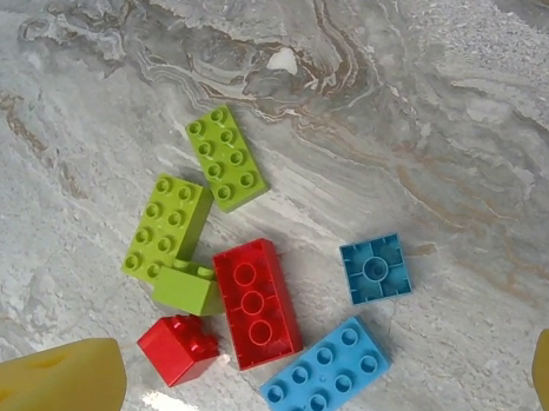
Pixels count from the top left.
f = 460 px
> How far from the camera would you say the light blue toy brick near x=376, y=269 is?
9.7 inches
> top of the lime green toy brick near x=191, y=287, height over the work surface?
1.2 inches
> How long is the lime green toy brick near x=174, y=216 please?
2.4 inches
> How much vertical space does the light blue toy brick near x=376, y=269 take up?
0.9 inches
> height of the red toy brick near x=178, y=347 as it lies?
1.2 inches
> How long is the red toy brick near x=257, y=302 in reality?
2.5 inches
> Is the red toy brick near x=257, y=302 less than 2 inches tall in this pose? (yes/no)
Yes
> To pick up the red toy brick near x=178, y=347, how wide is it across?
1.3 inches
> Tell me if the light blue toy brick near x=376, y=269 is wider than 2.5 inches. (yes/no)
No
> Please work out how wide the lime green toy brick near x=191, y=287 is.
1.4 inches
